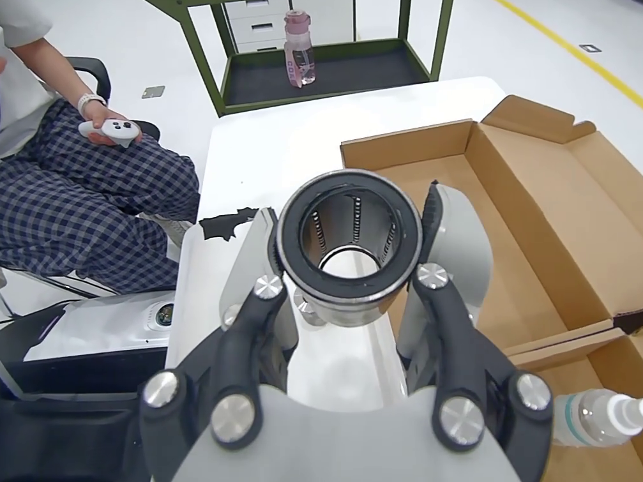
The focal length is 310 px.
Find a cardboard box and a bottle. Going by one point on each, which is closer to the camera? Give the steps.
Cardboard box: pixel (605, 290), depth ~ 28.9 cm
Bottle: pixel (599, 417), depth ~ 19.3 cm
Compare the depths: 19.3 < 28.9
Answer: bottle
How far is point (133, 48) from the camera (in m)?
2.176
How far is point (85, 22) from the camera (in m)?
2.489
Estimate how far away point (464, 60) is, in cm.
190.4
